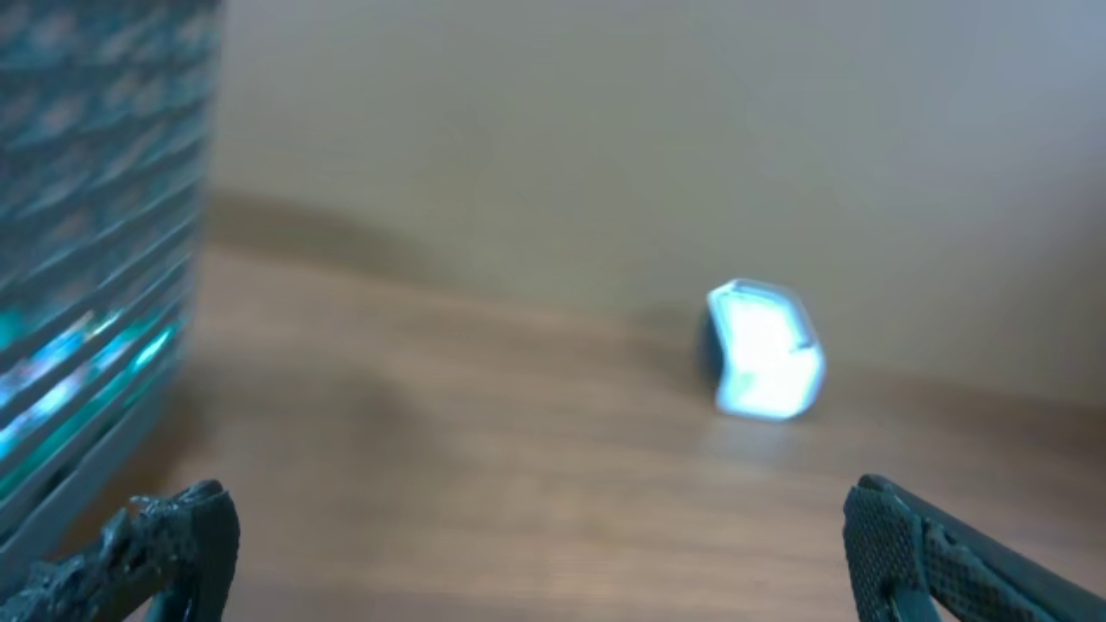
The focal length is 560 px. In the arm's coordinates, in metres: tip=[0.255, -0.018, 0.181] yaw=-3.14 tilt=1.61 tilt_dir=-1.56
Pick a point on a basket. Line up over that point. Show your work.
Basket: at (109, 61)
Spot straight below the gripper: below the image
Gap right in the image ≈ -0.175 m
Gap up in the image ≈ 0.147 m
Image right, in the arm's axes = (cos(yaw), sin(yaw)) = (cos(-3.14), sin(-3.14)) = (-1.000, -0.002)
Image up, in the arm's axes = (-sin(yaw), cos(yaw)) = (0.002, -1.000)
Move = gap right · image right + gap up · image up = -0.175 · (-1.000, -0.002) + 0.147 · (0.002, -1.000) = (0.175, -0.147) m
Goal = tip + move = (0.255, -0.018) + (0.175, -0.147) = (0.430, -0.165) m
Length of the move = √(0.175² + (-0.147)²) = 0.229 m
Lined up before the move (within 0.02 m)? 0.229 ≥ 0.02, so no
